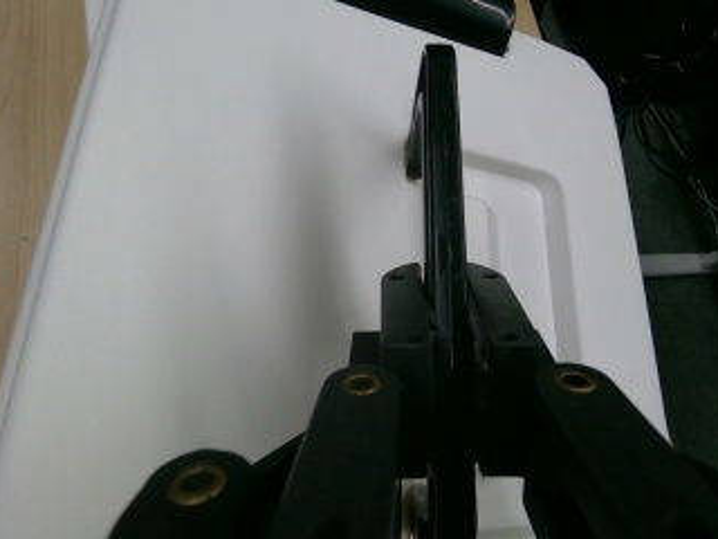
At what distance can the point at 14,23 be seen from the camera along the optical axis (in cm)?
32.3

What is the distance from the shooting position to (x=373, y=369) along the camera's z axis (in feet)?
0.239

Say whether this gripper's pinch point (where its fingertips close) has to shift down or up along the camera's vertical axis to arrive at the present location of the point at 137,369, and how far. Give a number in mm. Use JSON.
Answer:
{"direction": "down", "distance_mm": 27}

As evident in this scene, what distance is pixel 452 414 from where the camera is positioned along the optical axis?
0.083 m

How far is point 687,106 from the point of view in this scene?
158.6cm

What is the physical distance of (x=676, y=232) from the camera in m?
1.435

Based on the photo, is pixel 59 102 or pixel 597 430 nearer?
pixel 597 430

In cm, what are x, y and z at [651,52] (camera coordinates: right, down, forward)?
(83.8, -62.1, 132.3)

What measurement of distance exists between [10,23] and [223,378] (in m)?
0.296

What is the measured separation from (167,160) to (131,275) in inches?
1.80

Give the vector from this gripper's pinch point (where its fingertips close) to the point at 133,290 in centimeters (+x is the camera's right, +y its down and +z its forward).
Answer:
(-9.5, 0.1, 6.2)

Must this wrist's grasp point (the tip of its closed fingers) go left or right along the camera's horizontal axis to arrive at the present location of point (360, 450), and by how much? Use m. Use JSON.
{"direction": "left", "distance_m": 0.018}

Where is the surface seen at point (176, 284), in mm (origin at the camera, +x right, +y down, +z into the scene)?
(-64, 5, 178)

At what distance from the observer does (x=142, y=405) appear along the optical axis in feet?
0.534

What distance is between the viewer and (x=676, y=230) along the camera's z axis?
56.57 inches

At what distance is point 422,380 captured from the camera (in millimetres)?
77

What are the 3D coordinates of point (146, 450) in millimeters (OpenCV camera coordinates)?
(-66, 56, 157)

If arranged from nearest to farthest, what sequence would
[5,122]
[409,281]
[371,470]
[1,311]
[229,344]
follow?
[371,470] → [409,281] → [229,344] → [1,311] → [5,122]

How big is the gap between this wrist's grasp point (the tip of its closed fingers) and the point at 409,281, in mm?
11

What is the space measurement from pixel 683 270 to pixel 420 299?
159.3cm

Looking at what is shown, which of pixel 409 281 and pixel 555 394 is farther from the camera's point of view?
pixel 409 281

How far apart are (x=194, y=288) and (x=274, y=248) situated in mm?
33

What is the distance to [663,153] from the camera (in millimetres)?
1514

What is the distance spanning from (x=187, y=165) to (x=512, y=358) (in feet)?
0.516

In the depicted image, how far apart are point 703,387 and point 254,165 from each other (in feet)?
5.057

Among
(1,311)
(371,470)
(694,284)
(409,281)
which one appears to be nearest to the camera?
(371,470)
